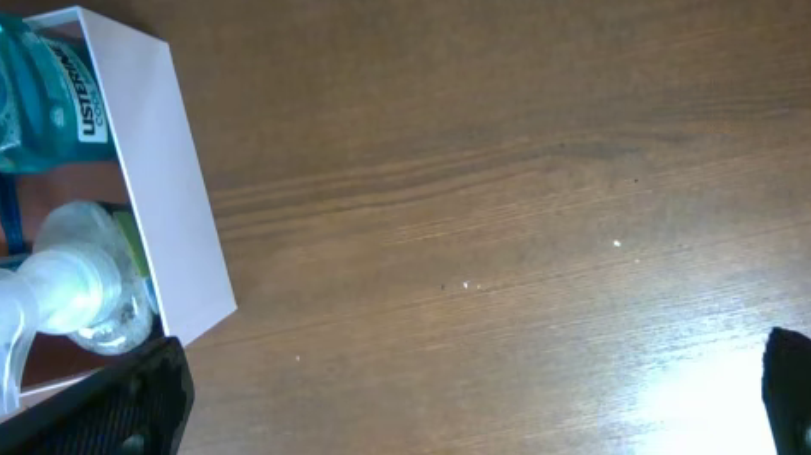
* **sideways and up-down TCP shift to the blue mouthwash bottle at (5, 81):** left 20.1cm / up 0.4cm
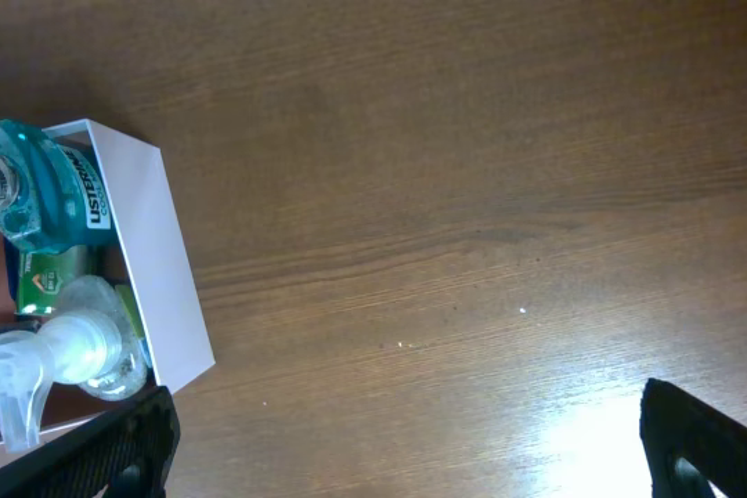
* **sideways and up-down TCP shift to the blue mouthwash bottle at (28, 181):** left 20.1cm / up 0.2cm
